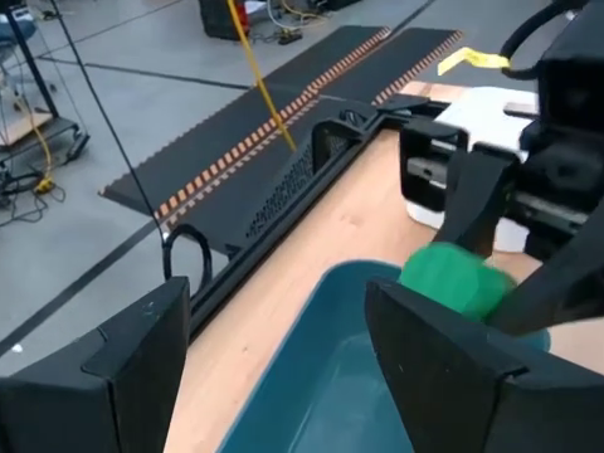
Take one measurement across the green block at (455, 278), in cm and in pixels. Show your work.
Actual span ≈ 3.6 cm
Edges: (412, 256), (499, 300)
Apparent span = √((499 - 412)² + (300 - 256)²) = 97 px
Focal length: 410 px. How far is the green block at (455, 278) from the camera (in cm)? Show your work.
Distance = focal length · actual span / apparent span = 410 · 3.6 / 97 = 15.2 cm
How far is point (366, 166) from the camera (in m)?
0.531
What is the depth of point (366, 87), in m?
2.503
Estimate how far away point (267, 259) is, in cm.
43.4
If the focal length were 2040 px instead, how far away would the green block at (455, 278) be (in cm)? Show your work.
Distance = focal length · actual span / apparent span = 2040 · 3.6 / 97 = 75.7 cm
